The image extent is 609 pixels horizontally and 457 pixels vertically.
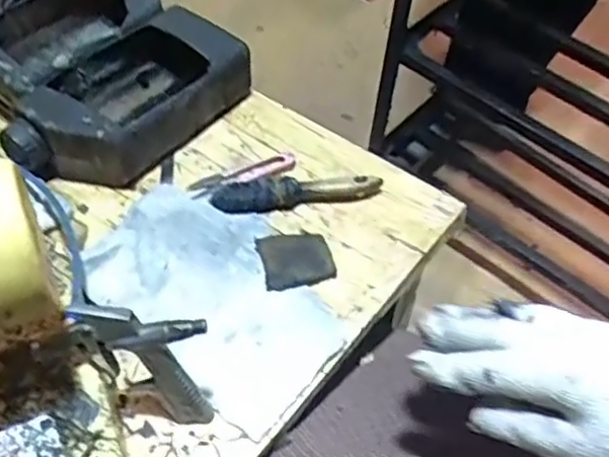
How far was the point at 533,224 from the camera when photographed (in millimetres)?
1200

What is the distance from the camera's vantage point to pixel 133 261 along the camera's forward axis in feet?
1.76

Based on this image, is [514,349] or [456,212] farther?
[456,212]

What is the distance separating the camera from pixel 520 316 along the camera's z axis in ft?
1.38

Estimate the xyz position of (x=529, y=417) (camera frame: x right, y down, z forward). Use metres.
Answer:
(0.132, 0.111, 0.385)

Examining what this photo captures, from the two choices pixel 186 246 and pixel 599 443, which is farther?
pixel 186 246

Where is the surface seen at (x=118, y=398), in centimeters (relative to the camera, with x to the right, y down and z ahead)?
(-13.6, 12.4, 47.5)

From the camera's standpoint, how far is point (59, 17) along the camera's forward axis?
0.71 meters

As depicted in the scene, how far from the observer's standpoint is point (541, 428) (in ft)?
1.25

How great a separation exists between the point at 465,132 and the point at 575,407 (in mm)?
1065

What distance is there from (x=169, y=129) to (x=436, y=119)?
78.2 cm

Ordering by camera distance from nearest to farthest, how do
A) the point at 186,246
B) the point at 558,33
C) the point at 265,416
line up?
the point at 265,416
the point at 186,246
the point at 558,33

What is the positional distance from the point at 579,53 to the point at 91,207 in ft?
2.88

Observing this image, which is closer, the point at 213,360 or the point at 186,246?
the point at 213,360

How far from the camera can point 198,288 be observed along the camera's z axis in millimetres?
525

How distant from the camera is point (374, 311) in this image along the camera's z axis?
535 mm

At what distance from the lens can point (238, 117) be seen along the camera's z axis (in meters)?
0.68

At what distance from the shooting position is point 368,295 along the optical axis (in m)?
0.54

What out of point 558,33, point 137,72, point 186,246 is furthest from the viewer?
point 558,33

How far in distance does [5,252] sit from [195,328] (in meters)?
0.13

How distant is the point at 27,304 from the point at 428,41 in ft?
3.05

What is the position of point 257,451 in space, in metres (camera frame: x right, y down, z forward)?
(-0.033, 0.156, 0.457)

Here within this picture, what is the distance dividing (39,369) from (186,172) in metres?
0.26
